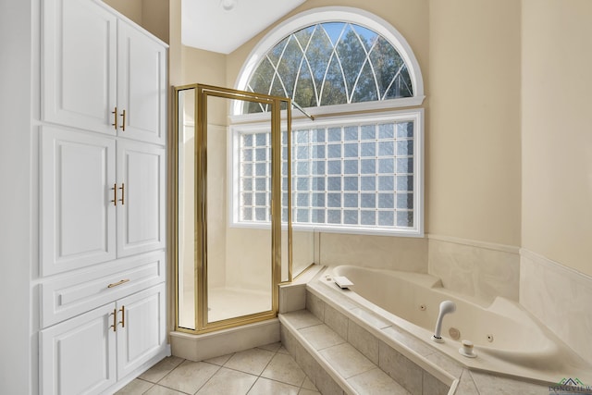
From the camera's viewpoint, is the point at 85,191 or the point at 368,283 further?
the point at 368,283

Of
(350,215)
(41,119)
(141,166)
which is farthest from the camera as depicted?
(350,215)

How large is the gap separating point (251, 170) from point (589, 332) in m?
2.08

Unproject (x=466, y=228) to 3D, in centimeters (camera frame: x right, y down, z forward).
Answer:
(134, 25, 236)

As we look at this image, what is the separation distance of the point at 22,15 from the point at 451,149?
2.77 metres

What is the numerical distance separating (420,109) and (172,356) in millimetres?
2838

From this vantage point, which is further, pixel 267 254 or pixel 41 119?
pixel 267 254

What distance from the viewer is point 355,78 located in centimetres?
303

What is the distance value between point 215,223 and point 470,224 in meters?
1.94

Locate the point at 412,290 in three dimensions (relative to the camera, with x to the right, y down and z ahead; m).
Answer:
(0.97, 0.77, 2.51)

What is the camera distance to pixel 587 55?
1.30 meters

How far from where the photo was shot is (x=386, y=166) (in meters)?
2.96

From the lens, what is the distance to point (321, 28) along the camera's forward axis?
316cm

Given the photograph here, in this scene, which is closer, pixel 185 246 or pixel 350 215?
pixel 185 246

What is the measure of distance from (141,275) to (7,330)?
0.66 metres

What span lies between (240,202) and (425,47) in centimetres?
213

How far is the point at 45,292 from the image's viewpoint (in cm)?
135

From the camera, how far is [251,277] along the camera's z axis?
93.2 inches

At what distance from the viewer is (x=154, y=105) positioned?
2.00 meters

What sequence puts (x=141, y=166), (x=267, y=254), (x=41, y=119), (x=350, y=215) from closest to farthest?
(x=41, y=119) → (x=141, y=166) → (x=267, y=254) → (x=350, y=215)

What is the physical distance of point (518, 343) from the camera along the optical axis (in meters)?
1.67

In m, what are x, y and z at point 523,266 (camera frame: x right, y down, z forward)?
(1.48, 0.45, 1.95)

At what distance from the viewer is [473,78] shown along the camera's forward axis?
7.43 ft
